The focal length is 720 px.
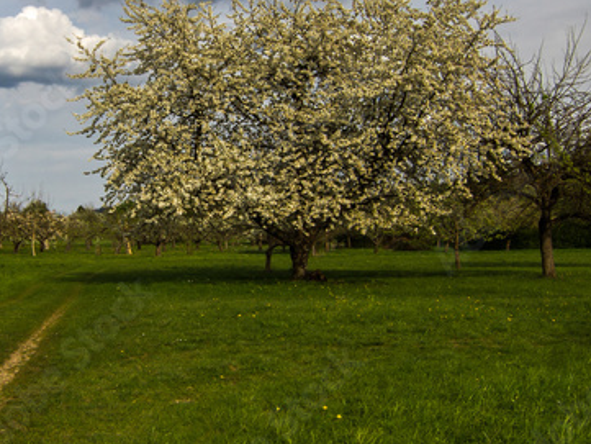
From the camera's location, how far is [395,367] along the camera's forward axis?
13203 millimetres

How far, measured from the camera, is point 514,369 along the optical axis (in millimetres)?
12587

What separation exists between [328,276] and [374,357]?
22.6 meters

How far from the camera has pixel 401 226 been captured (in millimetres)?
30886

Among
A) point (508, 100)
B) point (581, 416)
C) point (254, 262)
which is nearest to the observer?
point (581, 416)

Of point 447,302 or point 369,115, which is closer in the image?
point 447,302

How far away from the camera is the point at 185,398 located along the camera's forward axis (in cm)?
1118

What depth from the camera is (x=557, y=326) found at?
18676 millimetres

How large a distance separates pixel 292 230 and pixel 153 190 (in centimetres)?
642

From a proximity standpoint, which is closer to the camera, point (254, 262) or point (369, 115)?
point (369, 115)

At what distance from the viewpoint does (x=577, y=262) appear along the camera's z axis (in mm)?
51582

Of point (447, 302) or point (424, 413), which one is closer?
point (424, 413)

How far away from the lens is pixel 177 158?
2762 centimetres

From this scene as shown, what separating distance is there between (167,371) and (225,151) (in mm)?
15162

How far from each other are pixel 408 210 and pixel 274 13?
959cm

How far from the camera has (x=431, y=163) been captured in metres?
30.3

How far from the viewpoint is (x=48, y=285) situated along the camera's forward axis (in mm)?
35819

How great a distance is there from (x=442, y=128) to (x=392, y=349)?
54.5 feet

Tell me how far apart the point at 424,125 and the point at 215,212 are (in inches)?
345

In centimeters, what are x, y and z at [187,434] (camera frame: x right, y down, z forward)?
(-138, 256, 897)

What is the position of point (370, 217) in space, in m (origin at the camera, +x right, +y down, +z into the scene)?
(2.72, -0.31, 29.94)

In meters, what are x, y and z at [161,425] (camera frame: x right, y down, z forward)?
(-1.80, 2.62, 9.50)

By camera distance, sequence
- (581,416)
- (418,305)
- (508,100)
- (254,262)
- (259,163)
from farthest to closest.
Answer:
(254,262) → (508,100) → (259,163) → (418,305) → (581,416)
